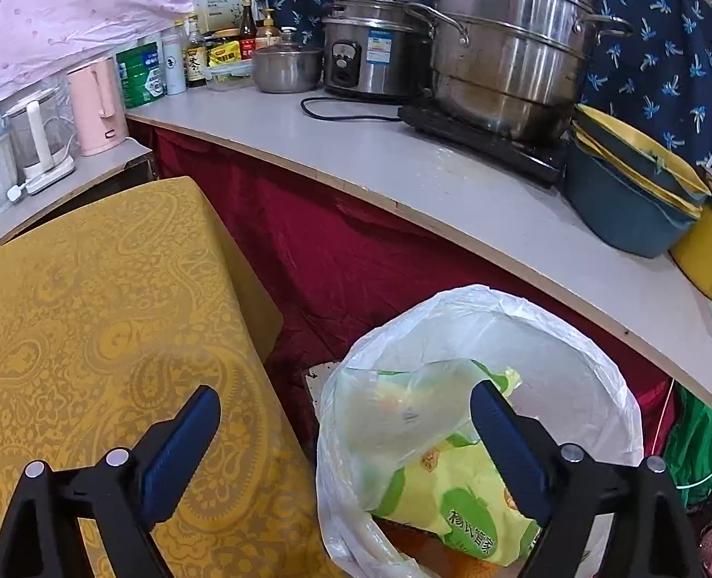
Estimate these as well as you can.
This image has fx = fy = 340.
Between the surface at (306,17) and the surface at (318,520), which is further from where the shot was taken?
The surface at (306,17)

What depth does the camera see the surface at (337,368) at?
8.3 inches

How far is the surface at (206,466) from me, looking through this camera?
6.9 inches

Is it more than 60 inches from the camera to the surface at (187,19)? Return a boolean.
False

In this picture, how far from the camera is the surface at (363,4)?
20.0 inches

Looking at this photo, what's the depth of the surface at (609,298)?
10.8 inches

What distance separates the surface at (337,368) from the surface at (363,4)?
27.7 inches

